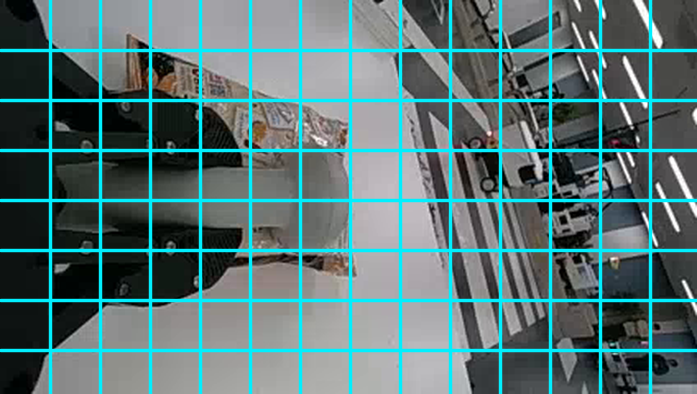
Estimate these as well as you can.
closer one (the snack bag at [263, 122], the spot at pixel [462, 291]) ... the snack bag at [263, 122]
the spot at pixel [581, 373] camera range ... 22.6 feet
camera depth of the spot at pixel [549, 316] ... 18.8 feet
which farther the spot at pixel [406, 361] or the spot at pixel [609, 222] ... the spot at pixel [609, 222]
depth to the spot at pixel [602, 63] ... 31.9 feet
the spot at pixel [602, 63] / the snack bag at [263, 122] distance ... 40.2 feet
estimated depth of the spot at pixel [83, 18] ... 0.8 feet
